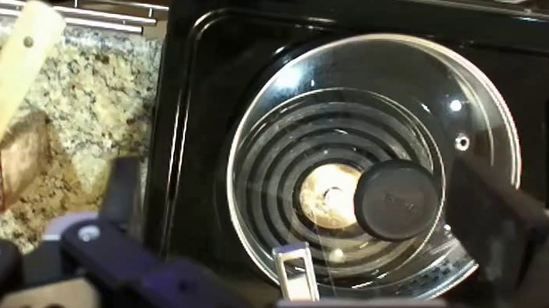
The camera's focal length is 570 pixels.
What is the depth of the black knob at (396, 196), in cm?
36.6
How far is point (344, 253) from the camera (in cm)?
44.4
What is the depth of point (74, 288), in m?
0.110
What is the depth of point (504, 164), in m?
0.403
